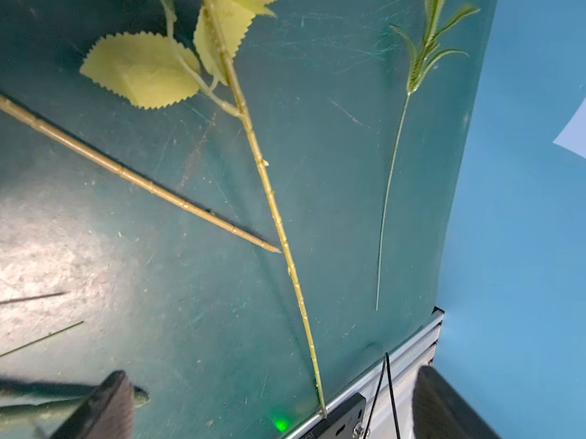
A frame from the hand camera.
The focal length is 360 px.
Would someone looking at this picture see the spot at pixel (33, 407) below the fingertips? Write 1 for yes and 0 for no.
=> 1
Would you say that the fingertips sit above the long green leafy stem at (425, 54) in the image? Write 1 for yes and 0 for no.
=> 0
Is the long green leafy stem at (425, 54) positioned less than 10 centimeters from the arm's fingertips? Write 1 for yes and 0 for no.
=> 0
